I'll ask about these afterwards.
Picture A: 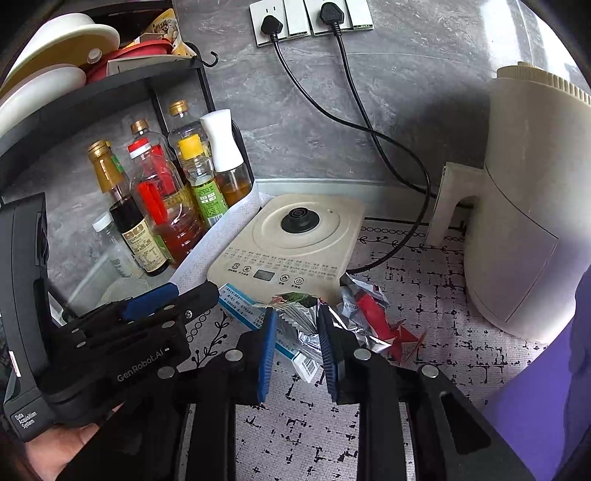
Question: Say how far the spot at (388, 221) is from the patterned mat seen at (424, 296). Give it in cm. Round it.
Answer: 16

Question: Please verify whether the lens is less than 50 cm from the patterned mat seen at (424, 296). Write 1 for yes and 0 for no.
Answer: 1

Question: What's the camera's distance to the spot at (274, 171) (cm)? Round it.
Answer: 41

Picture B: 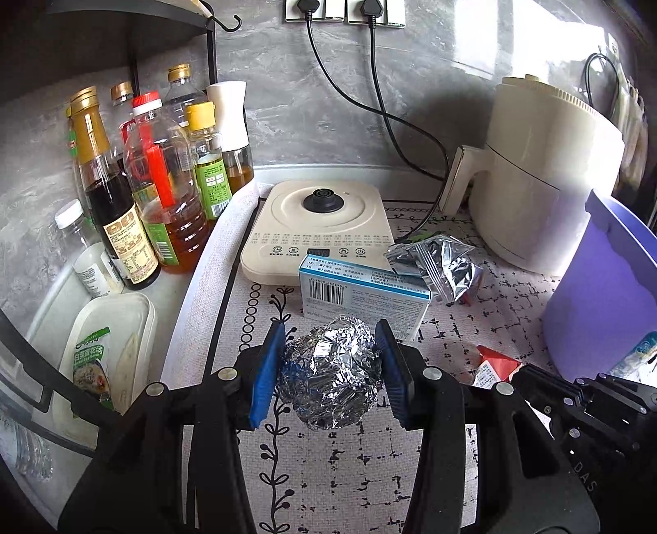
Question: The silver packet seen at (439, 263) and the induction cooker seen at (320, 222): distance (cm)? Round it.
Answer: 18

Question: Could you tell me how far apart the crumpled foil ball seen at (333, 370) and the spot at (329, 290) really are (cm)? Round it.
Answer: 12

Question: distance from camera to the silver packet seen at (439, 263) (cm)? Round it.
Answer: 17

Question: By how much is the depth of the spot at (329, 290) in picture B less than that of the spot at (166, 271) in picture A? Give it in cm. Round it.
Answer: 15

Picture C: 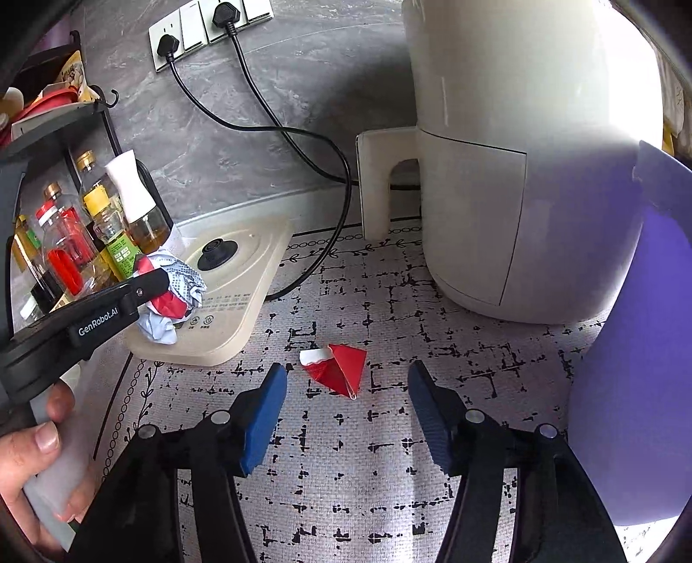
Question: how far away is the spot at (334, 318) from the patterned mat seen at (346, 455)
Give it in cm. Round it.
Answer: 12

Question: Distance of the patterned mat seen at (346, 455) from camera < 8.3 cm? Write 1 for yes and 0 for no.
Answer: 0

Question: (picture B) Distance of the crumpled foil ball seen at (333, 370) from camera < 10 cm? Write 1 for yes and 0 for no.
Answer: 1

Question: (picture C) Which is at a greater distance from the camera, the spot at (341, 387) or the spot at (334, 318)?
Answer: spot at (334, 318)

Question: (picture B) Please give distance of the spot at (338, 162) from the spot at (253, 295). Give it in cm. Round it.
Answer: 27

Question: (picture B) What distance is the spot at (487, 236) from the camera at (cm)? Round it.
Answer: 31

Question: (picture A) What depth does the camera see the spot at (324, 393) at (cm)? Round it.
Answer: 18

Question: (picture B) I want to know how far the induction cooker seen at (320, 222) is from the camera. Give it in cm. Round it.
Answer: 31

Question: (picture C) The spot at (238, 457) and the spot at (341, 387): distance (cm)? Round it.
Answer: 12

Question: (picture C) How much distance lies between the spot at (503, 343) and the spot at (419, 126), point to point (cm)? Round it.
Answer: 18

